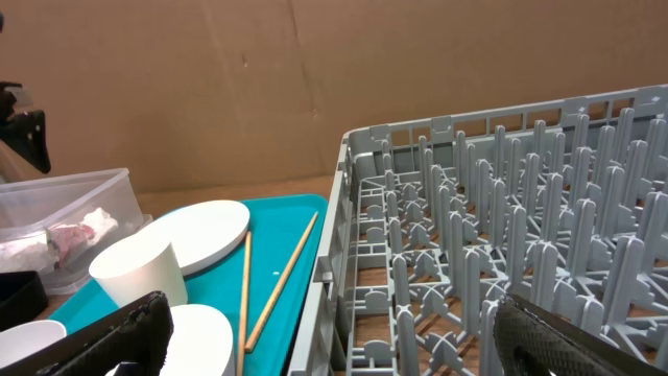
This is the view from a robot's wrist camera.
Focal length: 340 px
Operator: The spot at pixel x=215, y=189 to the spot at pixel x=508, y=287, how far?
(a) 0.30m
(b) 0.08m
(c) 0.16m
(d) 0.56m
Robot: d
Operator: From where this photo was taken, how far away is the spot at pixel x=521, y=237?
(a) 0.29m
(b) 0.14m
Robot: a
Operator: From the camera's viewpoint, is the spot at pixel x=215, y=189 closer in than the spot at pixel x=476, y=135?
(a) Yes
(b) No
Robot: b
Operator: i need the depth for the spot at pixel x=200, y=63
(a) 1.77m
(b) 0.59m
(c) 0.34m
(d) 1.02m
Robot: b
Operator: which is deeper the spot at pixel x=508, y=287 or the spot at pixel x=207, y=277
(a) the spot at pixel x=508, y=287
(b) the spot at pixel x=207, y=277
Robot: b
